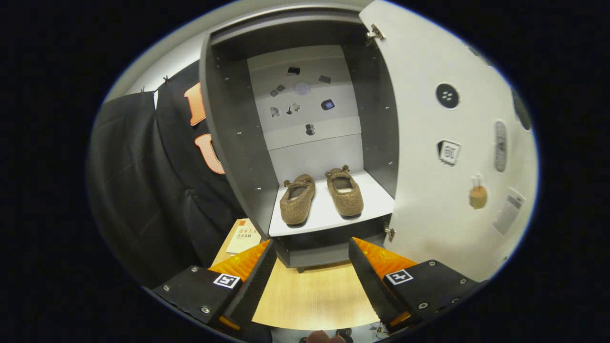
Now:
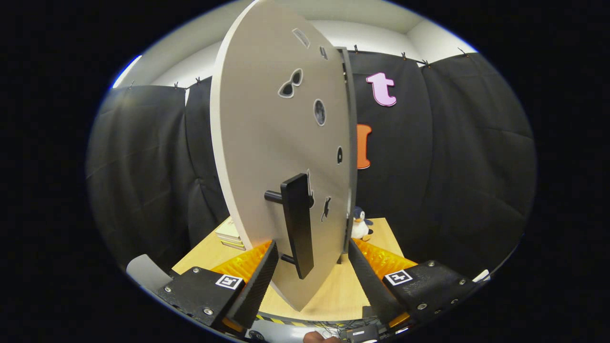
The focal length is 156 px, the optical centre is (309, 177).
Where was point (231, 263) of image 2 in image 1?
on the gripper
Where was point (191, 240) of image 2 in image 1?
[202, 259]
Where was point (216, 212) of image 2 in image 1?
[218, 222]
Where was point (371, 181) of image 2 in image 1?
hidden
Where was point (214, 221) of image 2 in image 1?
[219, 232]
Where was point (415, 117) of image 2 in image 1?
hidden
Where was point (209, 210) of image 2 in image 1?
[210, 221]
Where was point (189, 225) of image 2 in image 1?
[193, 242]
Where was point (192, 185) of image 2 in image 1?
[183, 198]
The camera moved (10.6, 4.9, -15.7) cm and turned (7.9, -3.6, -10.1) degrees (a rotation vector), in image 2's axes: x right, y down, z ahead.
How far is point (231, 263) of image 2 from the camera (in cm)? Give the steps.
In image 1: it moves with the camera, so can't triangulate
Depth ≈ 9.1 cm
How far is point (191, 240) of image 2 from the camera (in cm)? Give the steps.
In image 1: (202, 259)
Lens distortion: too large to triangulate
Depth ≈ 87.8 cm
